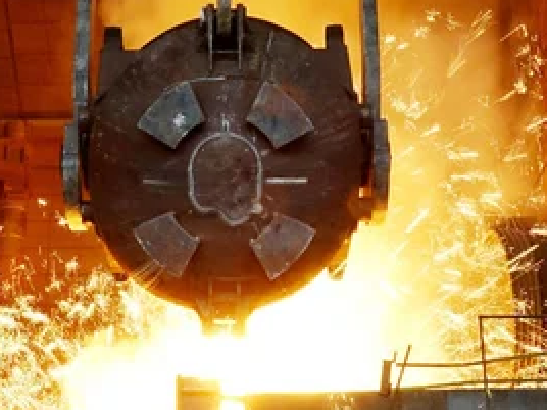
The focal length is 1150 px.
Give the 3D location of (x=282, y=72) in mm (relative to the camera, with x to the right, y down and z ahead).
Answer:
(47, -680, 5929)

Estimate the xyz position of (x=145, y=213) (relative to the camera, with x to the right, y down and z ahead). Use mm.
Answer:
(-633, 41, 5723)

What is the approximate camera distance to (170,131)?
18.7ft

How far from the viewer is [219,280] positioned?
569 cm

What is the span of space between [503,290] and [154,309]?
356cm

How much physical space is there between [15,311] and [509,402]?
6.91 m

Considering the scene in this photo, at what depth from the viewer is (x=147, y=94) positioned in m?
5.87

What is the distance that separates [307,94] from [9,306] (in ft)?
28.0

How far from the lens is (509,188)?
11990 millimetres

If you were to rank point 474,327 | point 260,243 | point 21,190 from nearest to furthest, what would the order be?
point 260,243 → point 474,327 → point 21,190

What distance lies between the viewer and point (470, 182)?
1178 cm

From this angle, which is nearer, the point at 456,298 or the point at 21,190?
the point at 456,298

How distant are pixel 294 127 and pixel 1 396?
7.72 m

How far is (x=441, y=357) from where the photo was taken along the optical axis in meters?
10.5

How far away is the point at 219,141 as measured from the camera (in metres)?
5.73

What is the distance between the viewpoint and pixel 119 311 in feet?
43.9

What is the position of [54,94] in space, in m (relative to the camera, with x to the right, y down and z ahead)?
(-2.65, -1.33, 13.94)

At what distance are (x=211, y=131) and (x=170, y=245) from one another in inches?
24.1

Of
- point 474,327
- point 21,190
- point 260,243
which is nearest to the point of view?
point 260,243

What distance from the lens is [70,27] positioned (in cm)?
1337

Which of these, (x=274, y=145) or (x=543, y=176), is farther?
(x=543, y=176)

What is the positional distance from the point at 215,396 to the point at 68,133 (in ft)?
8.32
